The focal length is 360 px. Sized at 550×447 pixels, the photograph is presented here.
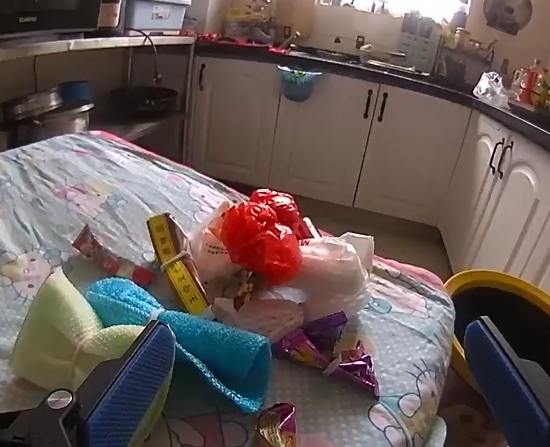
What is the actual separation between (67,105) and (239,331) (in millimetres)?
1054

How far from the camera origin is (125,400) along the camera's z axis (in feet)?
0.254

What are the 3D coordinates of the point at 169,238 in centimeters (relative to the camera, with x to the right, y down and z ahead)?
(-9.9, 1.4, 32.7)

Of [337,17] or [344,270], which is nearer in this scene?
[344,270]

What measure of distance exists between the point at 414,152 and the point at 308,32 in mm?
956

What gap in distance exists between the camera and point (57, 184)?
18.15 inches

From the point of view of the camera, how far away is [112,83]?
150.2 centimetres

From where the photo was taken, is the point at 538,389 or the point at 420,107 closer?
the point at 538,389

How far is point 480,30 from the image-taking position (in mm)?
1538

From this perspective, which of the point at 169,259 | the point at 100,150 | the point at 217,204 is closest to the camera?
the point at 169,259

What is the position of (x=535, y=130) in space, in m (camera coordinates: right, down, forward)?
(0.644, -0.239, 0.698)

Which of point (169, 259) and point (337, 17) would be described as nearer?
point (169, 259)

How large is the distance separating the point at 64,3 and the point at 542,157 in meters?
1.239

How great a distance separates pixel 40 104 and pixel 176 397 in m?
1.052

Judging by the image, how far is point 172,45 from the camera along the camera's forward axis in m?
1.467

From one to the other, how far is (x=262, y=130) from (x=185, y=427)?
1483 mm

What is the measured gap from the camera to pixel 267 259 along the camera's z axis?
0.262 m

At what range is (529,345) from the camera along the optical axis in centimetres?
44.9

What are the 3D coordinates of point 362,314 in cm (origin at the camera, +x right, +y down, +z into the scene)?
(8.2, 8.6, 32.5)

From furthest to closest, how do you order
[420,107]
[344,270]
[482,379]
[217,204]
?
1. [420,107]
2. [217,204]
3. [344,270]
4. [482,379]

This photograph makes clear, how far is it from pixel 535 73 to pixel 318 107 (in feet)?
3.521

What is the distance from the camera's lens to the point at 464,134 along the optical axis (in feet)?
4.416

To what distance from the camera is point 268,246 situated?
0.261 metres
